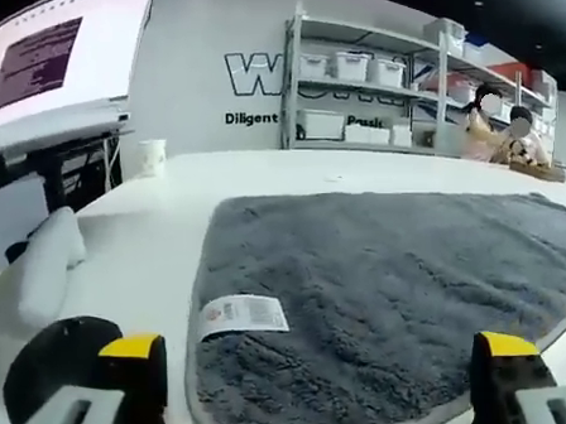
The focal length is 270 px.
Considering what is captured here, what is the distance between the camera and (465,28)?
2.49 m

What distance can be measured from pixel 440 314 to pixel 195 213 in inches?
11.34

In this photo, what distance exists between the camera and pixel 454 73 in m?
2.67

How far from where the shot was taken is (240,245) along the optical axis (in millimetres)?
232

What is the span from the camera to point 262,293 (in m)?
0.17

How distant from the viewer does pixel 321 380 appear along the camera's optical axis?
10.1 centimetres

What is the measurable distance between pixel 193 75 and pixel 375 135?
6.408 feet

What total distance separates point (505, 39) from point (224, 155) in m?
4.53

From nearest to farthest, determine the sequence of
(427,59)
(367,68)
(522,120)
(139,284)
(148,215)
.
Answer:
(139,284) → (148,215) → (522,120) → (367,68) → (427,59)

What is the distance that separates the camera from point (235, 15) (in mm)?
2201

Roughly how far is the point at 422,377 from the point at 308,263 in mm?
123

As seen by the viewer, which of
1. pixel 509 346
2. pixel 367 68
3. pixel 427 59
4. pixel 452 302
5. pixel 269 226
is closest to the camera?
pixel 509 346

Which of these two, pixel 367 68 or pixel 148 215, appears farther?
pixel 367 68

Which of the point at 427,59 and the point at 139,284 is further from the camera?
the point at 427,59

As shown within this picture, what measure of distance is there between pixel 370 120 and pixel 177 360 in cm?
309.4

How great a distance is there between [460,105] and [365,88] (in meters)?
1.13

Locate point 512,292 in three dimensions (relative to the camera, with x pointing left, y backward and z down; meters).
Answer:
(-0.173, -0.141, 0.061)

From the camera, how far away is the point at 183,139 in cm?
254.1

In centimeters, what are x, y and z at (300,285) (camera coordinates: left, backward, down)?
(-1.1, -17.4, 4.9)

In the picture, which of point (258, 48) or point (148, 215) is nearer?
point (148, 215)

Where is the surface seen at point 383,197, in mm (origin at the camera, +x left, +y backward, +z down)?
(-152, -386, -23)

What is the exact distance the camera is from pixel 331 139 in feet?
7.98

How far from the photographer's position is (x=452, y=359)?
0.330 ft
